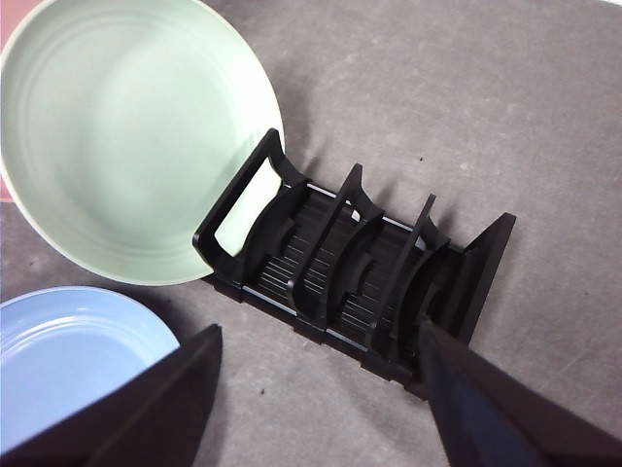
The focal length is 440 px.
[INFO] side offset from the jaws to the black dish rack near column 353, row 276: right 2.6 cm
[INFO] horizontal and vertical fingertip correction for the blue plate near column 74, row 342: left 18.0 cm, down 12.0 cm
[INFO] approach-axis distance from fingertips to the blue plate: 16.8 cm
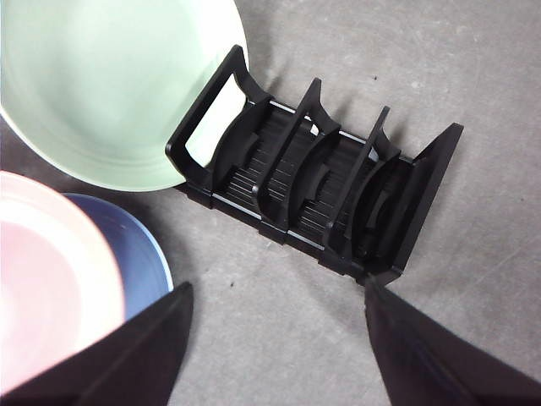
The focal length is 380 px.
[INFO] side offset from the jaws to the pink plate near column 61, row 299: left 16.4 cm
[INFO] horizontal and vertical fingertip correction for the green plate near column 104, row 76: left 12.6 cm, up 5.6 cm
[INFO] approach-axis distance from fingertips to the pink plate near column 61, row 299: 13.9 cm
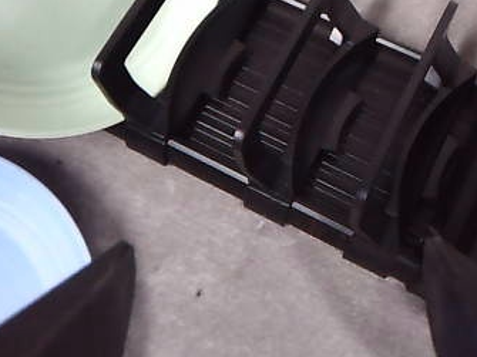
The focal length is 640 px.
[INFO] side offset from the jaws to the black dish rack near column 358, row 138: right 4.2 cm
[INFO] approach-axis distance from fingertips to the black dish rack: 20.0 cm
